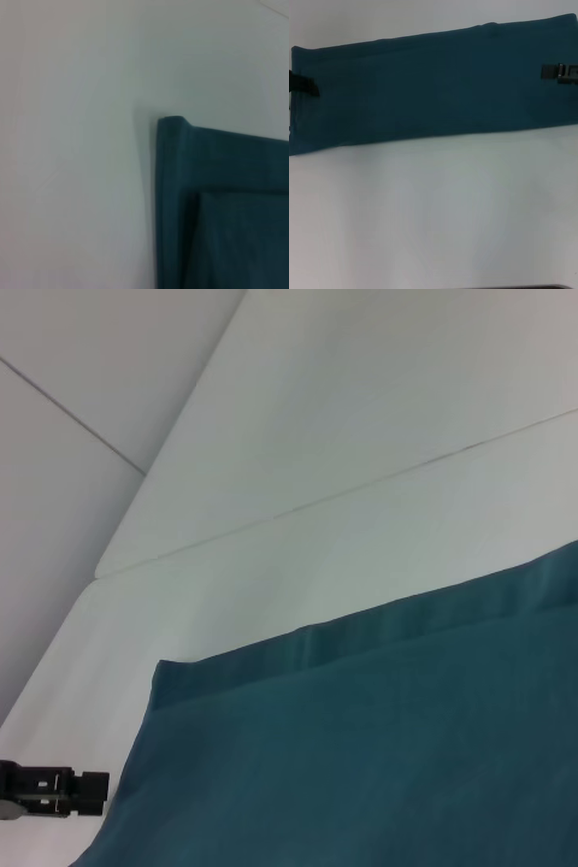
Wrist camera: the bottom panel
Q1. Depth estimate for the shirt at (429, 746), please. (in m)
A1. 0.350

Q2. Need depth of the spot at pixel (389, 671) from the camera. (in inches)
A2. 15.8

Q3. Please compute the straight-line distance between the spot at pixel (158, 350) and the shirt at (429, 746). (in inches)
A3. 34.8

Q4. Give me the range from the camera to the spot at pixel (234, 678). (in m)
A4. 0.517

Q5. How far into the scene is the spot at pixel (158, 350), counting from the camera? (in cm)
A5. 108.5

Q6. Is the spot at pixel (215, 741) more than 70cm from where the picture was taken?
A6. nope

